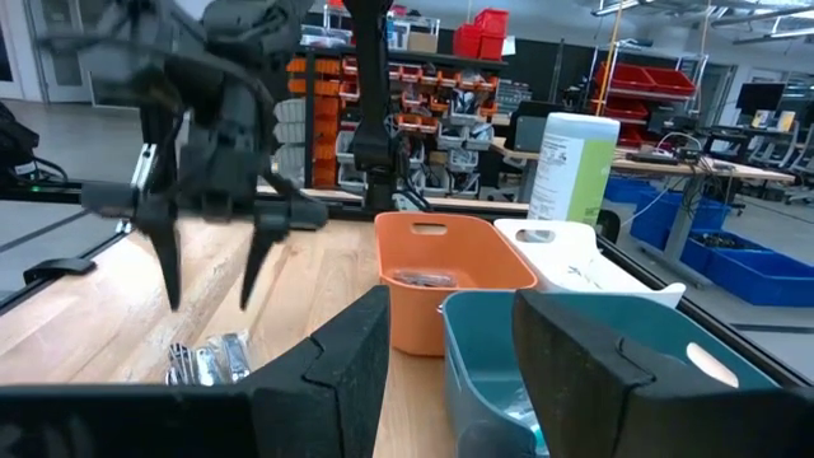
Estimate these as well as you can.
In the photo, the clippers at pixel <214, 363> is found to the left of the gripper.
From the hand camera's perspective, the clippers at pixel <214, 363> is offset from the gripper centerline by 0.171 m down.
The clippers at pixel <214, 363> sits 0.347 m from the camera.
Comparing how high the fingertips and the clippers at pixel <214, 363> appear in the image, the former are higher.
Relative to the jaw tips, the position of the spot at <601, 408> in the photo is lower.
